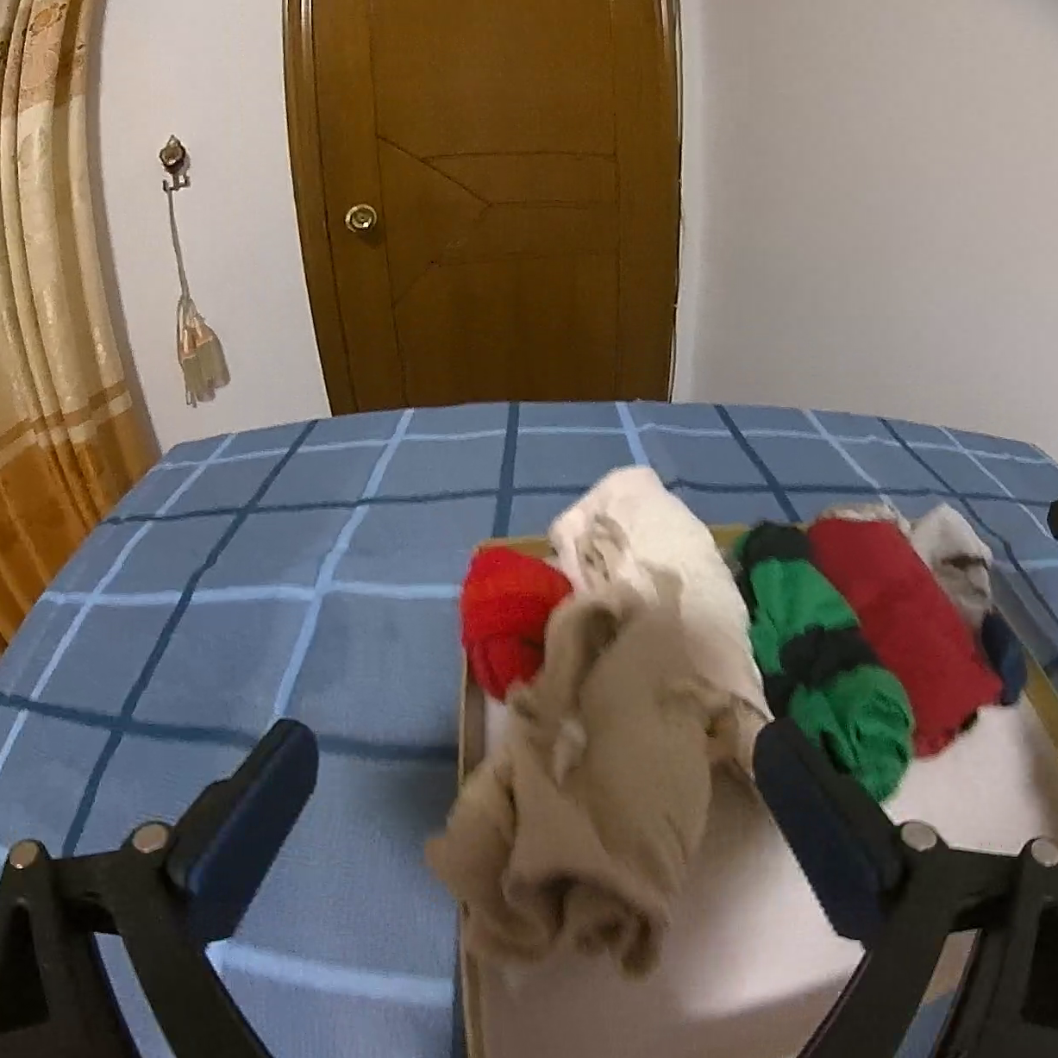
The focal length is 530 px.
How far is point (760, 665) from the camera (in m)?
0.208
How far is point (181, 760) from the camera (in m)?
0.209
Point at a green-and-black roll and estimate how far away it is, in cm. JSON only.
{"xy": [816, 640], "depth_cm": 19.8}
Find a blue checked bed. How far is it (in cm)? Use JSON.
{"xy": [204, 640], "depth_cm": 27.1}
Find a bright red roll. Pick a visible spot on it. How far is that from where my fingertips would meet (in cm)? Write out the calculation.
Where the fingertips would meet: at (534, 712), depth ≈ 13.1 cm
Bright red roll: at (506, 622), depth ≈ 21.6 cm
Ahead = object depth − fingertip depth = 21.6 − 13.1 = 8.5 cm
Right of the fingertips ≈ -1.1 cm
Down from the fingertips ≈ -1.5 cm
Straight-line distance = √(ahead² + right² + down²) = √(8.5² + (-1.1)² + (-1.5)²) = 8.7 cm
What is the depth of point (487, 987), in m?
0.138
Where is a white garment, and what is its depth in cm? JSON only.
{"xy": [661, 545], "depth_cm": 22.7}
